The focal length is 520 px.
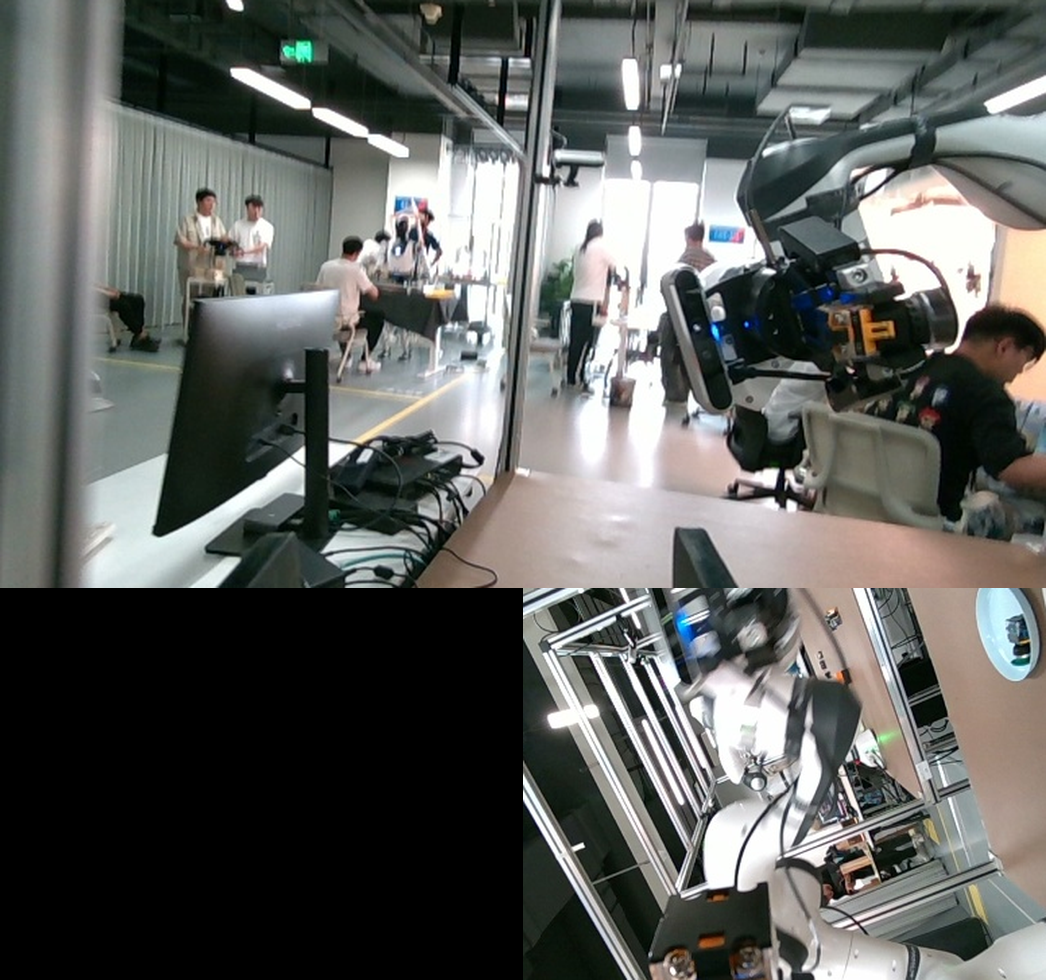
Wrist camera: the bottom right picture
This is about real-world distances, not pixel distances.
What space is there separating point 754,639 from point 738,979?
411 mm

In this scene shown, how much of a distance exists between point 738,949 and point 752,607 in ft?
1.351

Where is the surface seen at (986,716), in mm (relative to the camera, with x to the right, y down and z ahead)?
(467, -156, 1225)

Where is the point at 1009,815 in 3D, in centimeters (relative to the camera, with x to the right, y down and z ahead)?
(56.3, 7.9, 131.2)

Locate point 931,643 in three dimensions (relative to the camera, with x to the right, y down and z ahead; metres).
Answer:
(0.386, -0.367, 1.391)

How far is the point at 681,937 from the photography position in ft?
0.417

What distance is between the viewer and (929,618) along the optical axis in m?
1.345

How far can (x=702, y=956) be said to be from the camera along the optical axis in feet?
0.395

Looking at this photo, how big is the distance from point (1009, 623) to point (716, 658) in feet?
2.046

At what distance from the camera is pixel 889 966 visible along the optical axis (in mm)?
858

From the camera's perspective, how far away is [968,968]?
34.21 inches

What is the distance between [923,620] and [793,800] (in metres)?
1.007

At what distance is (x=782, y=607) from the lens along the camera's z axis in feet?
1.623

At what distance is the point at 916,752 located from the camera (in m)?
2.122

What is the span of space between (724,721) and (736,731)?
0.015 meters

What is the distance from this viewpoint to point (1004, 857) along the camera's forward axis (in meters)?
1.475

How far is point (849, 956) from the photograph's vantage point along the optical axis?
840mm
